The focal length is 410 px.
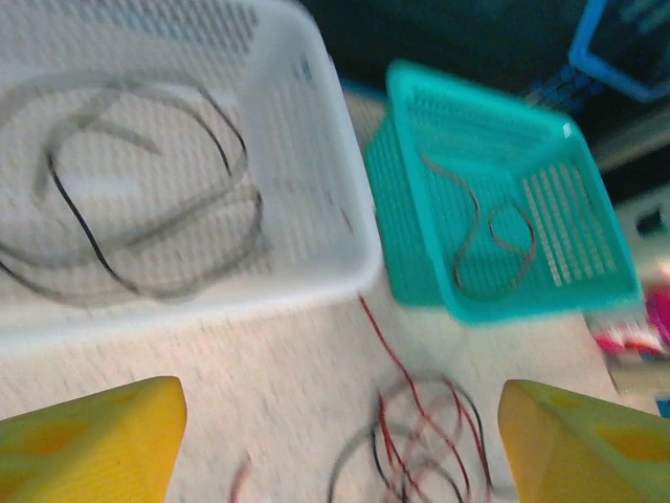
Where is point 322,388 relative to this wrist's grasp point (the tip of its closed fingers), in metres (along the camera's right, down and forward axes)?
(-0.012, 0.088, 0.270)

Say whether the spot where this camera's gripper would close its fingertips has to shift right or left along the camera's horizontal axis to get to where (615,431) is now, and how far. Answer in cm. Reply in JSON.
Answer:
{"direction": "right", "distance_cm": 4.7}

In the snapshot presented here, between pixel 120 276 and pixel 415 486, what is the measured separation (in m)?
0.316

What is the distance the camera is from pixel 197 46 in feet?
1.155

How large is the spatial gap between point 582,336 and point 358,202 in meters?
0.469

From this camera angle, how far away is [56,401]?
0.871 feet

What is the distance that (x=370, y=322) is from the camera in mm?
412

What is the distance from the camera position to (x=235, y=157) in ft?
1.268

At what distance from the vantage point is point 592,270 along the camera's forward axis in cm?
53.8

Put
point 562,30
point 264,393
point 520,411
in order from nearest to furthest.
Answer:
point 520,411
point 264,393
point 562,30

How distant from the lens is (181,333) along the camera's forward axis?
0.319m

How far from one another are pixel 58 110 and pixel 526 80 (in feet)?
1.853

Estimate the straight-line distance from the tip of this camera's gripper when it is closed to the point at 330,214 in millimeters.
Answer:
247

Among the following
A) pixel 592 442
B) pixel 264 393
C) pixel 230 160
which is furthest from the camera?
pixel 230 160

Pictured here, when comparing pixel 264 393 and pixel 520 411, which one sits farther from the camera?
pixel 264 393

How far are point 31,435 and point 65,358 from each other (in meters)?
0.250

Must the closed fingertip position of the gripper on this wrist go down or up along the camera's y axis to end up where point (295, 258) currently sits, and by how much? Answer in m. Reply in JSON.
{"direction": "up", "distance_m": 0.028}

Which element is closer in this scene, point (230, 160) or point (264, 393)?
point (264, 393)

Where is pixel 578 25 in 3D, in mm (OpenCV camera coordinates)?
(295, -272, 488)

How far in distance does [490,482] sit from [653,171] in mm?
621

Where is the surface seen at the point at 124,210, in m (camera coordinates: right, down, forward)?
(-0.167, -0.032, 0.320)

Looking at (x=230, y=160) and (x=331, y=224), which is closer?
(x=331, y=224)

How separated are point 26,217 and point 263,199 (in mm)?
182

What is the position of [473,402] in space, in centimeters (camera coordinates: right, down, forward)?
(15.2, 16.7, 44.5)

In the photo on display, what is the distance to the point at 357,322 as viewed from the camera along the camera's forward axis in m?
0.404

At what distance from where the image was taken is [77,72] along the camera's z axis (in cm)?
33.1

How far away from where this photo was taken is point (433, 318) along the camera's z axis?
456 millimetres
